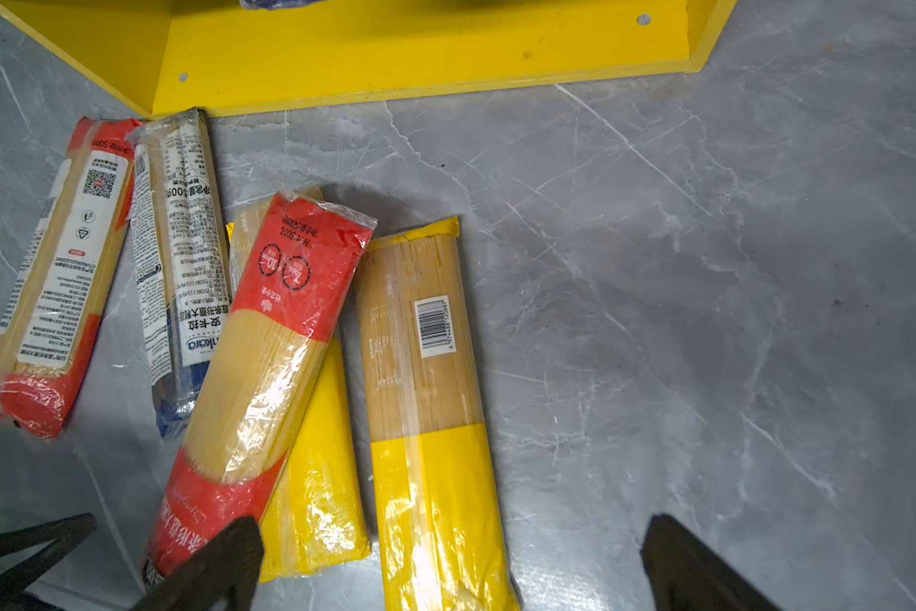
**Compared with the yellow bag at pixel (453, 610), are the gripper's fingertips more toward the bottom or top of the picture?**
top

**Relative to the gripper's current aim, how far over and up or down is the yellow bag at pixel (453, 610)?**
right by 0.003 metres, down by 0.166 metres

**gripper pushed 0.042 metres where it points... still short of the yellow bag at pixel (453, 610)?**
yes

